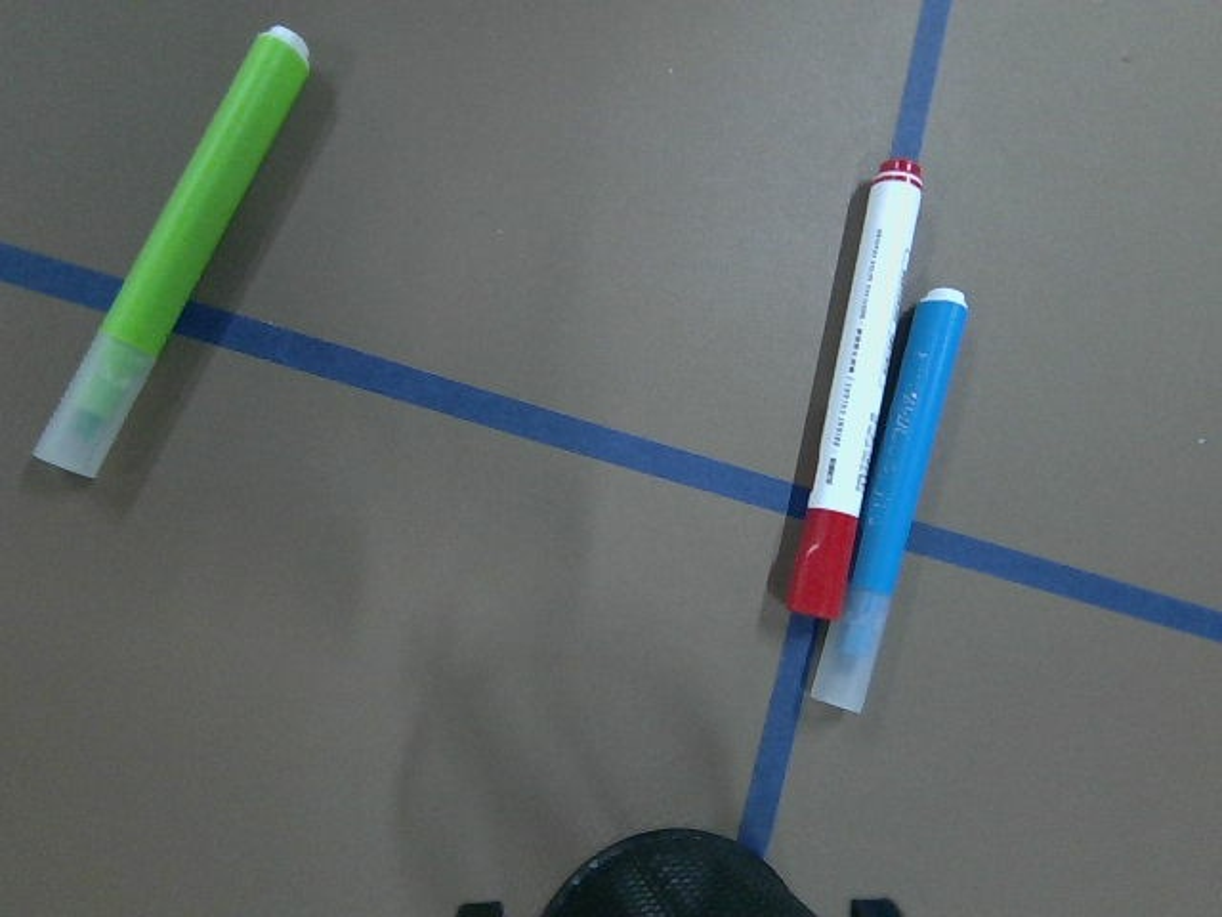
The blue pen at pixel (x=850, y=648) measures 1.4 centimeters across.
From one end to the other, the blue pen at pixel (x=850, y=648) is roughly 13.2 centimeters.
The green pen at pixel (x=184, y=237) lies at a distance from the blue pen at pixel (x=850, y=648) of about 21.6 centimeters.
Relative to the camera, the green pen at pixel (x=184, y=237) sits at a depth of 23.4 centimeters.
